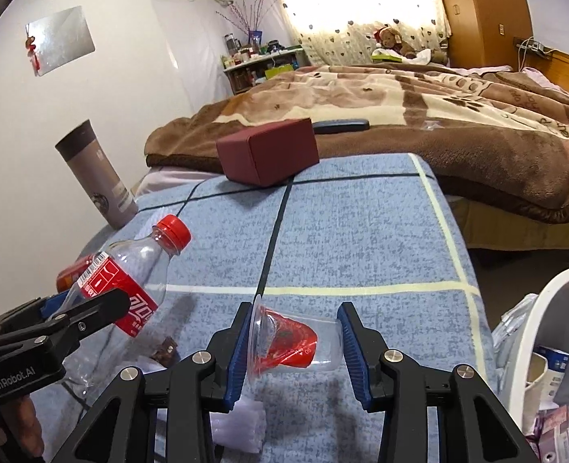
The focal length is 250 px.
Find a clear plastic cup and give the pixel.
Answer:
(291,344)

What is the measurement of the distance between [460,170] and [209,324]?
468 mm

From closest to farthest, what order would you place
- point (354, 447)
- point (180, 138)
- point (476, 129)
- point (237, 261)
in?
point (354, 447), point (237, 261), point (476, 129), point (180, 138)

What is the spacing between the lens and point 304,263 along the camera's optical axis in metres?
0.204

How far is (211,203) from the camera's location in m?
0.326

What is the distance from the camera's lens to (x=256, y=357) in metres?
0.097

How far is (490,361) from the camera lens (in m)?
0.099

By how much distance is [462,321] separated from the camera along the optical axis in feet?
0.409

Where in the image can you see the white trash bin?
(558, 344)

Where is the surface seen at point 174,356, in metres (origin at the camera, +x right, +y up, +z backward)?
(-0.089, -0.097, -0.167)

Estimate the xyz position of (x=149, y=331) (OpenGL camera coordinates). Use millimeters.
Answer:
(-126, -89, -193)

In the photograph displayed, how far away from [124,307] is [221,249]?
132 millimetres

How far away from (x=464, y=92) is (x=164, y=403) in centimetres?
111.6

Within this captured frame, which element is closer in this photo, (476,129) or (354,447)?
(354,447)

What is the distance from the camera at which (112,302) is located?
11.6 cm

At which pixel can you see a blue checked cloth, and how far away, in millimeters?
[360, 239], 206 millimeters

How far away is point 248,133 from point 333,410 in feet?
0.927

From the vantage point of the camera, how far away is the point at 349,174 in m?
0.287

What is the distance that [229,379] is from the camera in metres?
0.067

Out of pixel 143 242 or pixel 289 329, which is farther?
pixel 143 242
